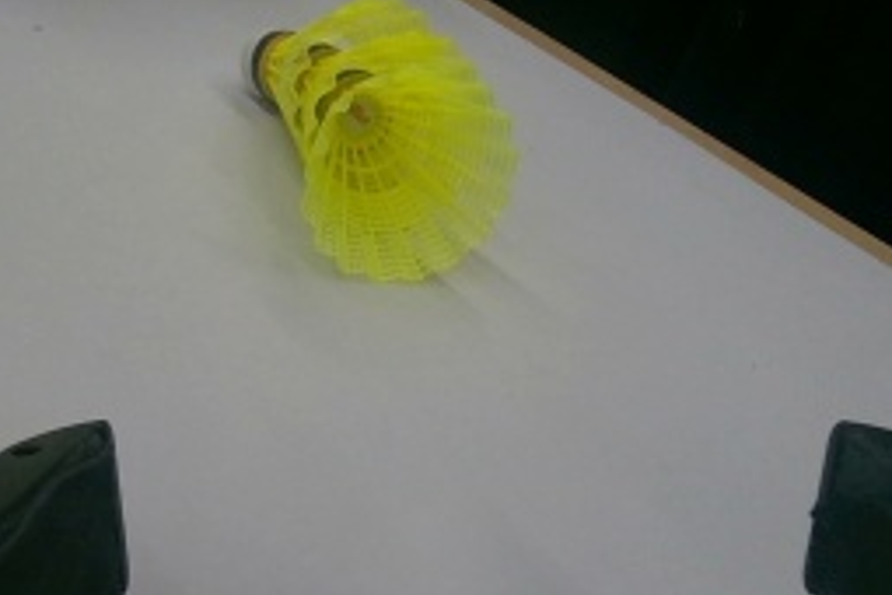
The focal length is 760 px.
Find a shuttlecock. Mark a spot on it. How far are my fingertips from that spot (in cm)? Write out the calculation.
Where the fingertips would meet: pixel (460, 461), depth: about 11.2 cm
Shuttlecock: pixel (390, 138), depth: about 23.7 cm
Forward = object depth - fingertip depth = 23.7 - 11.2 = 12.5 cm
Right of the fingertips: about -1.2 cm
Down from the fingertips: about -9.1 cm
Total distance = sqrt(forward^2 + right^2 + down^2) = sqrt(12.5^2 + (-1.2)^2 + (-9.1)^2) = 15.5 cm
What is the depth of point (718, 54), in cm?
137.0
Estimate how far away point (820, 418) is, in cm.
25.3
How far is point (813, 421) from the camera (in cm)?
25.0
